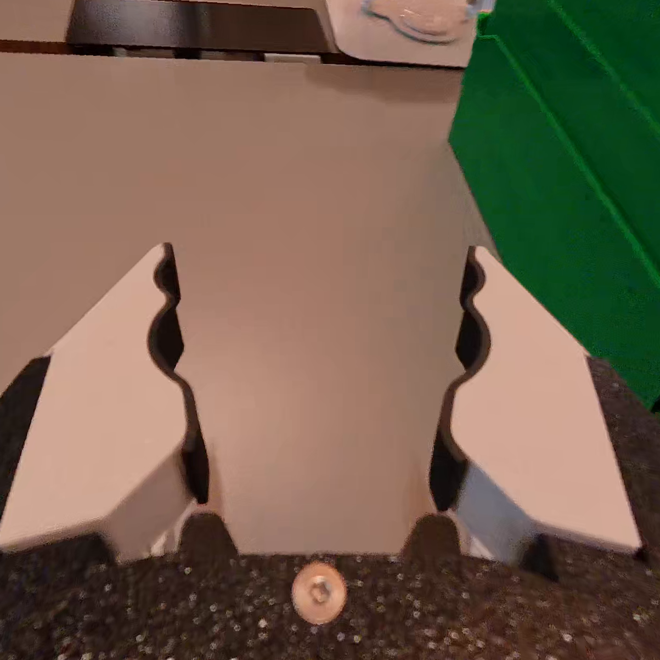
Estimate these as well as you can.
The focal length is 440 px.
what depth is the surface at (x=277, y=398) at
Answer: approximately 25.2 cm
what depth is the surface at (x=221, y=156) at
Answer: approximately 33.9 cm
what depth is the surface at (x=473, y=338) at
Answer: approximately 10.3 cm
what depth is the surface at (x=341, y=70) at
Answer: approximately 42.5 cm
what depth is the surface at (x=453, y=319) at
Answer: approximately 29.7 cm
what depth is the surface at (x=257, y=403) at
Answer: approximately 24.9 cm
